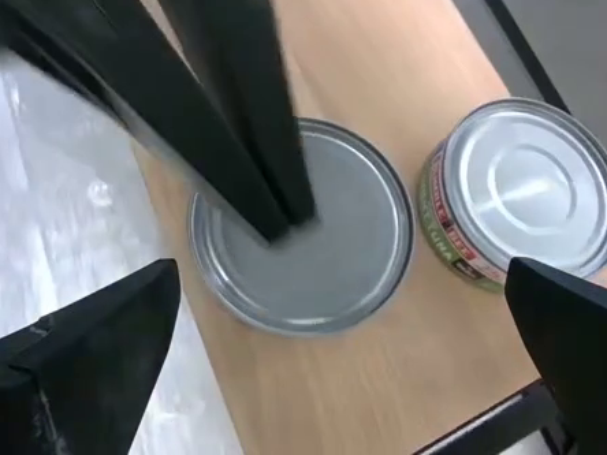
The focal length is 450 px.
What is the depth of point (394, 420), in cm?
18.1
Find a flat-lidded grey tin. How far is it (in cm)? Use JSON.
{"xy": [301, 286], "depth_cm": 15.5}
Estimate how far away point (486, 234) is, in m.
0.173
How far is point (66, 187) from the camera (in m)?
0.333
